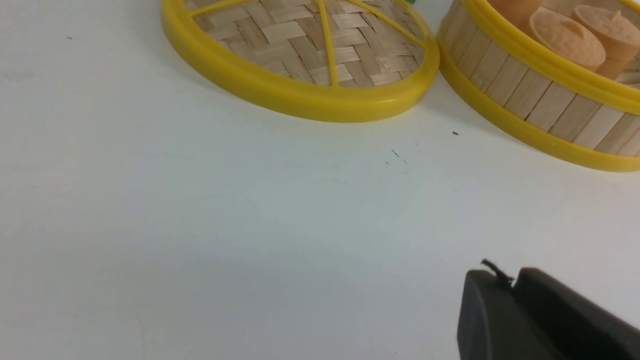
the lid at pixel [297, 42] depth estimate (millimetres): 343
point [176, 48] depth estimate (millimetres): 342
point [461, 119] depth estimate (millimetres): 375
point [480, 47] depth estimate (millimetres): 375
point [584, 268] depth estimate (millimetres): 294
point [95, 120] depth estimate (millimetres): 277
